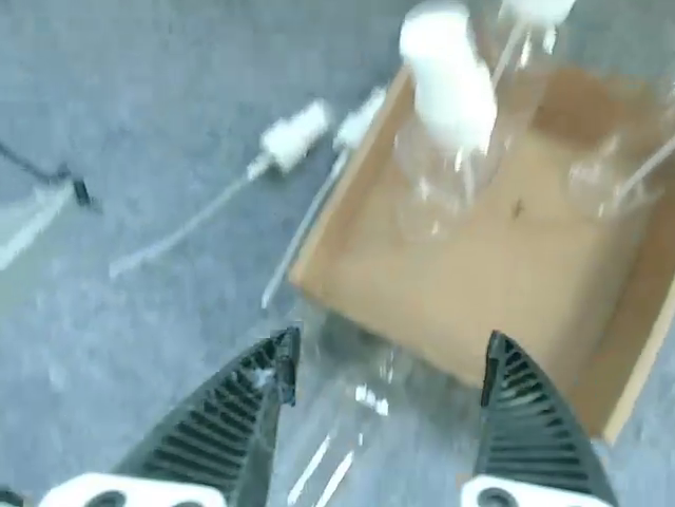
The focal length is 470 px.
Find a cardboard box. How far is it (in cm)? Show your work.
Position in the image: (577, 287)
Opposite edges: (447, 371), (583, 74)
Size in pixels = sqrt((583 - 447)^2 + (371 - 74)^2) = 327 px
True size ≈ 15.5 cm
Depth = focal length * true size / size in pixels = 470 * 15.5 / 327 = 22.3 cm
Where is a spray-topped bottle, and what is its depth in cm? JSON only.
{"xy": [446, 150], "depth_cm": 15.7}
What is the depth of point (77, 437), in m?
0.250
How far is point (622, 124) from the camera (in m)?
0.239
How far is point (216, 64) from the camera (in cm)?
29.5
